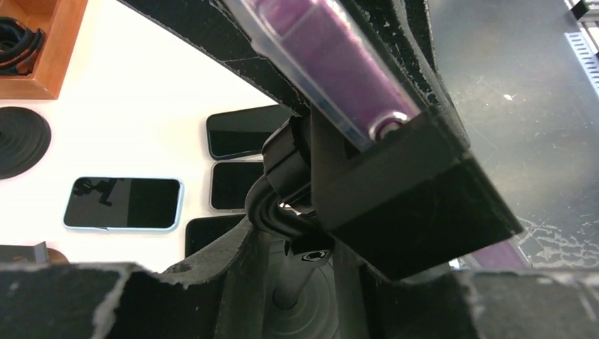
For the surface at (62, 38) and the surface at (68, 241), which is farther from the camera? surface at (62, 38)
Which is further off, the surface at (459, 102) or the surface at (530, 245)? surface at (459, 102)
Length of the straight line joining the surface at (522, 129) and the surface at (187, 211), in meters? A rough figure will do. 0.54
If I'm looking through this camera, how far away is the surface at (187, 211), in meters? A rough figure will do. 0.42
